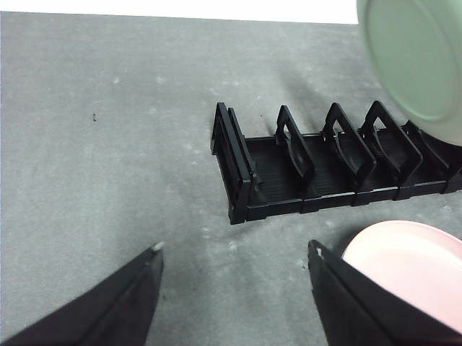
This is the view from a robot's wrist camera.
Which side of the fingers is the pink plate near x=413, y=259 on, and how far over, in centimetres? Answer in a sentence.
The left/right gap between the gripper fingers and the pink plate near x=413, y=259 measures 19.8 cm right.
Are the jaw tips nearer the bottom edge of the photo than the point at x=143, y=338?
No.
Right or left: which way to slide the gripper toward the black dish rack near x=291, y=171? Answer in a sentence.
To reach the black dish rack near x=291, y=171, the hand has to go right.
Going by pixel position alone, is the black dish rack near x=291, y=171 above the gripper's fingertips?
Yes.
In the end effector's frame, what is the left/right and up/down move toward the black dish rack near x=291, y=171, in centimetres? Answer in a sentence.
In the gripper's frame, pointing the fingers straight at the black dish rack near x=291, y=171 calls for a shift of 6.8 cm right and 7.1 cm down.
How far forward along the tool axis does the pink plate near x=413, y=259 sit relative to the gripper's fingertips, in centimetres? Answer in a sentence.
For the fingertips to be even with the pink plate near x=413, y=259, the arm must advance 20.9 cm.
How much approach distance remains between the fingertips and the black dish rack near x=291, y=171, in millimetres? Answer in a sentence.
The remaining forward travel before the fingers are even with the black dish rack near x=291, y=171 is 285 mm.
